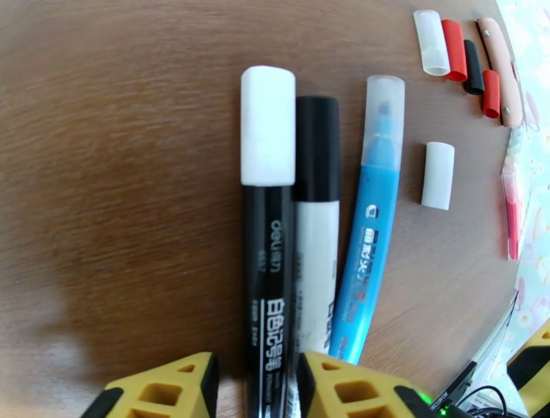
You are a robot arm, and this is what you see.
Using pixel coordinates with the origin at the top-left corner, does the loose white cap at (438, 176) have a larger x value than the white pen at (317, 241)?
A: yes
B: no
A: yes
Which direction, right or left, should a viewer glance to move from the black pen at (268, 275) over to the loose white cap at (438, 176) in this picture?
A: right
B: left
A: right
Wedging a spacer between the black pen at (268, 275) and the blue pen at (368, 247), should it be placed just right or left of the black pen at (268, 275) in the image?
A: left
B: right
B: right
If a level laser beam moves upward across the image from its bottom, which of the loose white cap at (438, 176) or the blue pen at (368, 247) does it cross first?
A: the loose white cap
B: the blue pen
B: the blue pen
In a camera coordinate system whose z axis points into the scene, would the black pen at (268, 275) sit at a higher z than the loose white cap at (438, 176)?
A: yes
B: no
B: no
